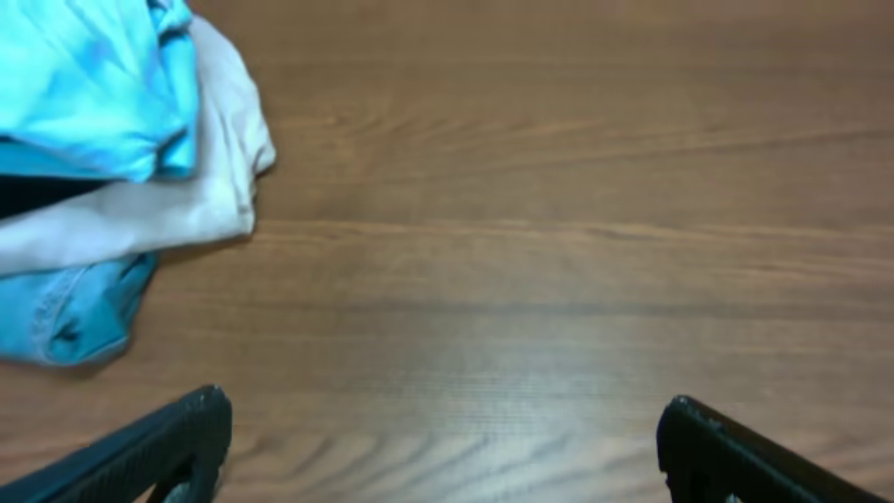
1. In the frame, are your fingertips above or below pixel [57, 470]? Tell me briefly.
The fingertips appear above pixel [57, 470] in the frame.
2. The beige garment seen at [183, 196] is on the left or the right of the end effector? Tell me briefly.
Left.
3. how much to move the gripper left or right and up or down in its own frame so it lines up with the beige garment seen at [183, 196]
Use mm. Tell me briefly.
It's 181 millimetres to the left and 29 millimetres down.
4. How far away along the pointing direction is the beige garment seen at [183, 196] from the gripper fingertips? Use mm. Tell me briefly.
224 millimetres from the fingertips.
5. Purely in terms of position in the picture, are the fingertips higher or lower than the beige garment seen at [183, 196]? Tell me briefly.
The fingertips are lower in the picture.
